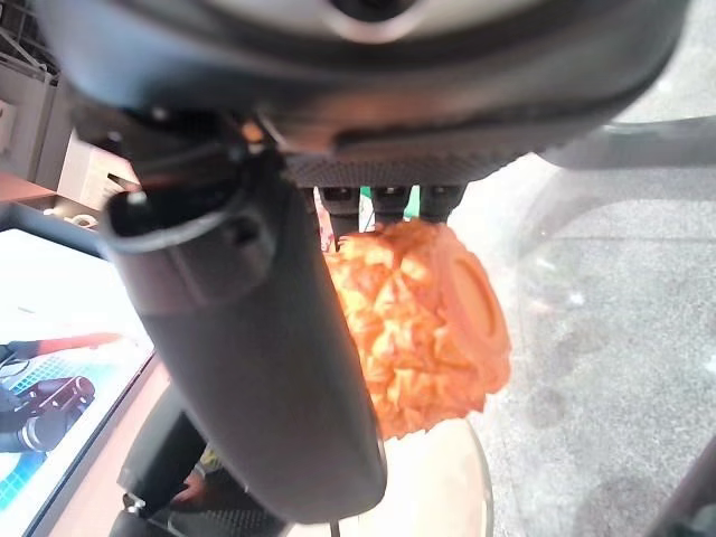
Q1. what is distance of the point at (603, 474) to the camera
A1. I'd estimate 422 mm.

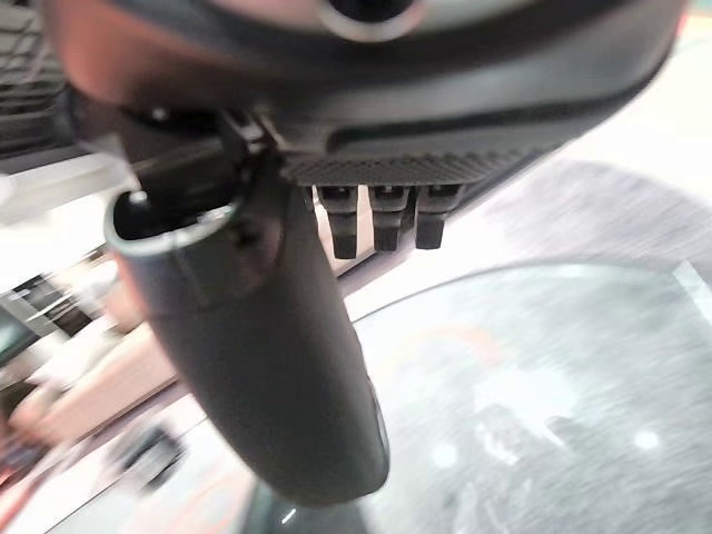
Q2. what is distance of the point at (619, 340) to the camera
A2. I'd estimate 163 mm.

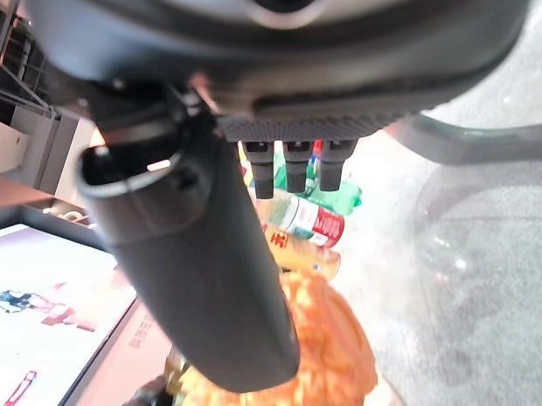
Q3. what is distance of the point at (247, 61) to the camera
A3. I'd estimate 43 mm.

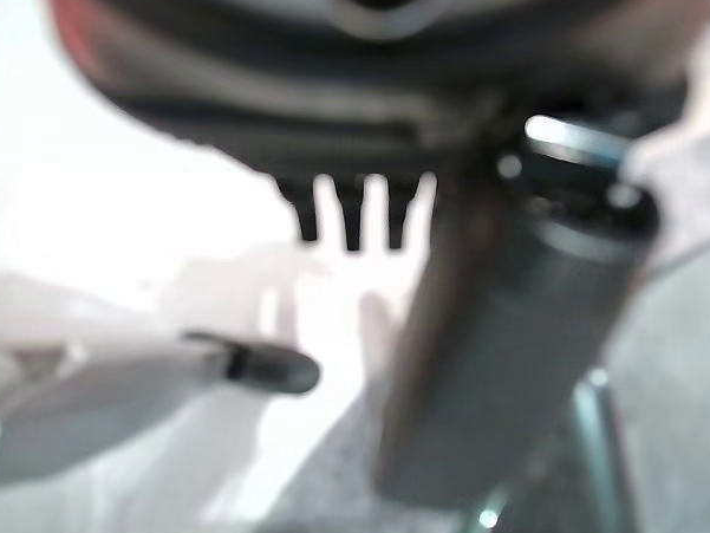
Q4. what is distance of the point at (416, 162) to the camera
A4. I'd estimate 64 mm.

